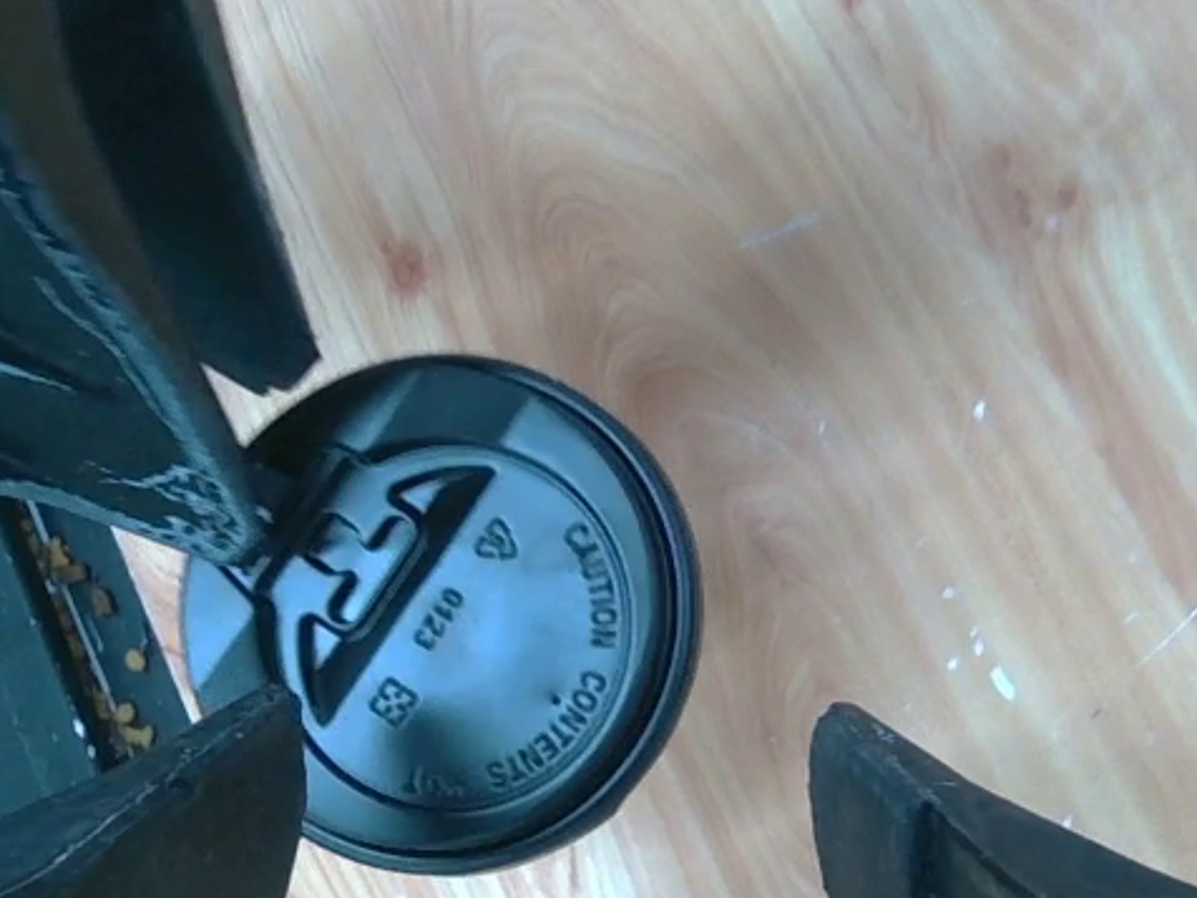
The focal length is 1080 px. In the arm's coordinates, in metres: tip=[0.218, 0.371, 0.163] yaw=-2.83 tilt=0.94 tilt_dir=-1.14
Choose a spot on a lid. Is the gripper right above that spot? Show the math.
Lid: at (463, 602)
Spot straight below the gripper: (585, 704)
Error right in the image ≈ -0.020 m
Error up in the image ≈ 0.017 m
Image right, in the arm's axes = (cos(yaw), sin(yaw)) = (cos(-2.83), sin(-2.83)) = (-0.952, -0.307)
Image up, in the arm's axes = (-sin(yaw), cos(yaw)) = (0.307, -0.952)
Move = error right · image right + error up · image up = -0.020 · (-0.952, -0.307) + 0.017 · (0.307, -0.952) = (0.024, -0.010) m
New position = tip + move = (0.218, 0.371) + (0.024, -0.010) = (0.242, 0.361) m
Length of the move = √(0.024² + (-0.010)²) = 0.026 m
Lined up (within 0.02 m)? 0.026 ≥ 0.02, so no
